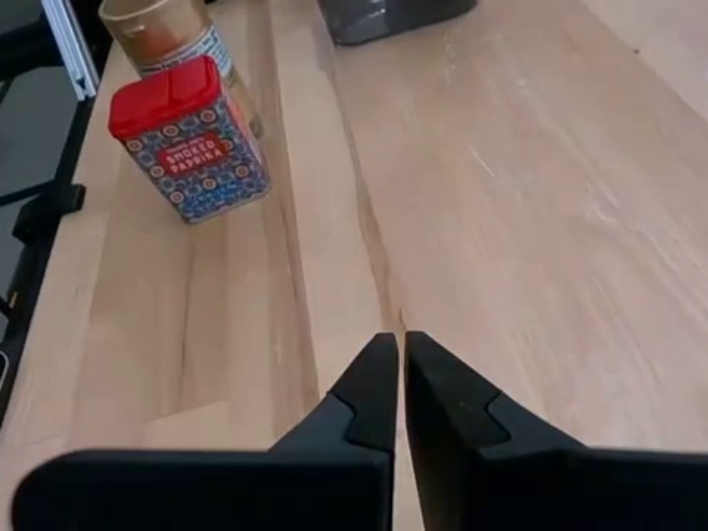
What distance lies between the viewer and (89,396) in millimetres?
262

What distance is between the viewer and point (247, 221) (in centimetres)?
30.7

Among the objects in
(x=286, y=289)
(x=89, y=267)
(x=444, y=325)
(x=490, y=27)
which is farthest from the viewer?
(x=490, y=27)

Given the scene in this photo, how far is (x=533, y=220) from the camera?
252 millimetres

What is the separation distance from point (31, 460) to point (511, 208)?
287 mm

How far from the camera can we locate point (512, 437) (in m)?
0.061

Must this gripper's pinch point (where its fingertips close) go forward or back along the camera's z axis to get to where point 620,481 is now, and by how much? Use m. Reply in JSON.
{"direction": "back", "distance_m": 0.074}

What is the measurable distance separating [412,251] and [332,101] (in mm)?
158

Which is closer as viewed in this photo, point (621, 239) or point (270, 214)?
point (621, 239)

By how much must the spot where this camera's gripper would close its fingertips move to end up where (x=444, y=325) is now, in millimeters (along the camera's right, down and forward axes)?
(33, 10, 122)

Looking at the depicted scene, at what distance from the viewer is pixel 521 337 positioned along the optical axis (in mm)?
218

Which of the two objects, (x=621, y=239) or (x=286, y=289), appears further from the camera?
(x=286, y=289)

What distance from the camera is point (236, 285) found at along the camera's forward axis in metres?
0.279

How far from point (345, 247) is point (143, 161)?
127 mm

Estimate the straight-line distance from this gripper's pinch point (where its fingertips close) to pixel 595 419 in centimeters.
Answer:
12.6

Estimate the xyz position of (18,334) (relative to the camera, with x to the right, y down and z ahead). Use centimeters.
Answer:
(-21.3, 4.4, 30.2)

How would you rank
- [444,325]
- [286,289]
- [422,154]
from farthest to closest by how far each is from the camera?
[422,154] → [286,289] → [444,325]

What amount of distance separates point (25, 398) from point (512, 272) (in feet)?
0.917

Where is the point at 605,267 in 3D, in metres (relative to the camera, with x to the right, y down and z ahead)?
(0.119, 0.001, 0.227)

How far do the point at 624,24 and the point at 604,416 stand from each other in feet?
0.897

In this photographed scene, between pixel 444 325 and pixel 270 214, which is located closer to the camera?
pixel 444 325

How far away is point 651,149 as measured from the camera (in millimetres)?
258

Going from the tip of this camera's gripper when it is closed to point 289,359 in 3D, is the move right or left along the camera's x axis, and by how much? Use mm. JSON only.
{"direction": "left", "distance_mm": 43}

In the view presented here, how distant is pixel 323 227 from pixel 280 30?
0.255 metres

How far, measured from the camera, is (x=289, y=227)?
295 mm

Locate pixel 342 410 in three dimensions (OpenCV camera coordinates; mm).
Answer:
(-2, 21, 68)

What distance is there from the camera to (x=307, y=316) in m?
0.254
